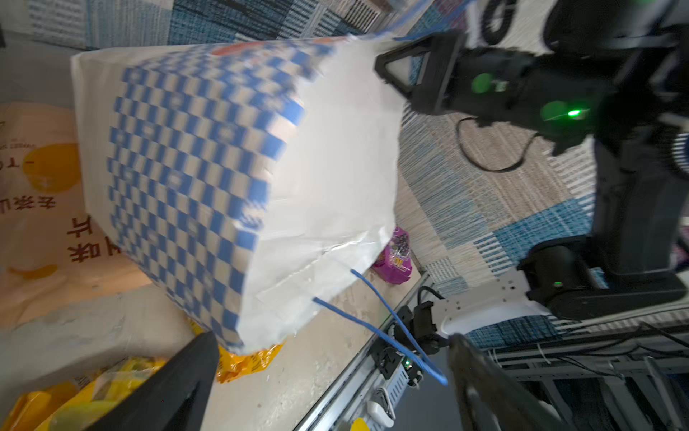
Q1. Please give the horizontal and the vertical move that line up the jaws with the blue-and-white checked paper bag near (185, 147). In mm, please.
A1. left 90, up 51

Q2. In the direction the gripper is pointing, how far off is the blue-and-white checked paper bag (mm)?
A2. 93

